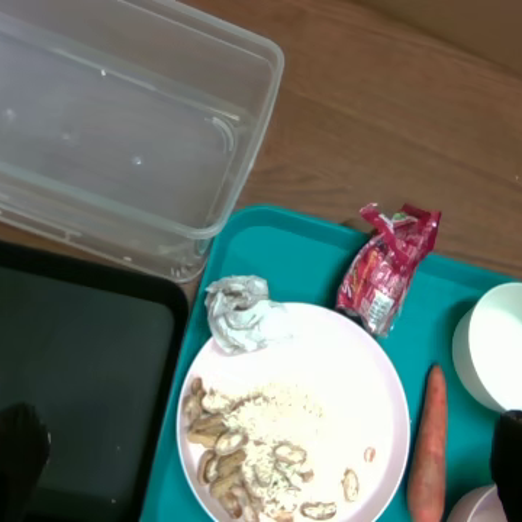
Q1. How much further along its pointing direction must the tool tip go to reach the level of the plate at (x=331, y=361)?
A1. Still 25 centimetres.

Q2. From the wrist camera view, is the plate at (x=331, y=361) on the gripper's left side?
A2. No

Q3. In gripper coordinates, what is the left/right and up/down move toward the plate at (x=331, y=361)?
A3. You'd move 5 centimetres right and 18 centimetres down.

